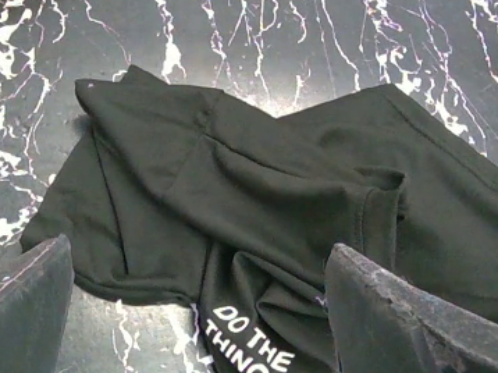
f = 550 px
Operator: Would the hand remain short of the t-shirt seen at (210, 203) following a 200 millimeters forward move along its axis? (Y/N)
Robot: N.
